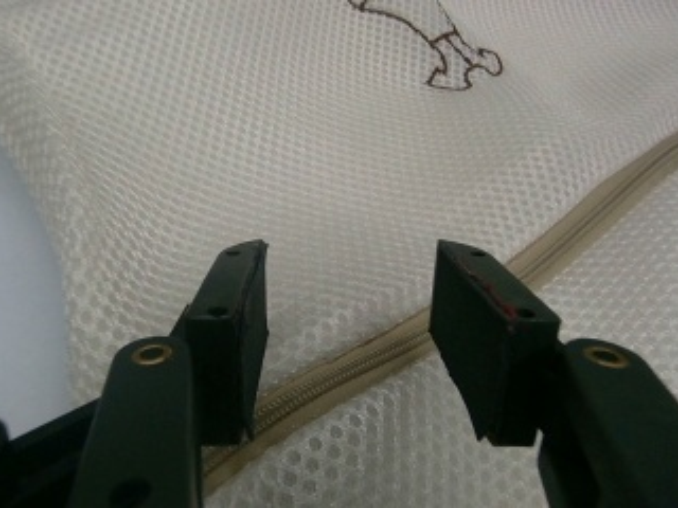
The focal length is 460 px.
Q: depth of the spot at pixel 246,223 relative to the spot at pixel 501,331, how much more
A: 8.3cm
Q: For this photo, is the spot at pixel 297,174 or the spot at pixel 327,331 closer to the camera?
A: the spot at pixel 327,331
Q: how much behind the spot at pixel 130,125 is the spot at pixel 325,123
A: 2.5cm
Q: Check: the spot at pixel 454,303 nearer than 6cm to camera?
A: no
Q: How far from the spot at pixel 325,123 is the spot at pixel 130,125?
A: 7.6cm
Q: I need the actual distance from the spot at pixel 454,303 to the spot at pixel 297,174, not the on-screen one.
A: 9.8cm
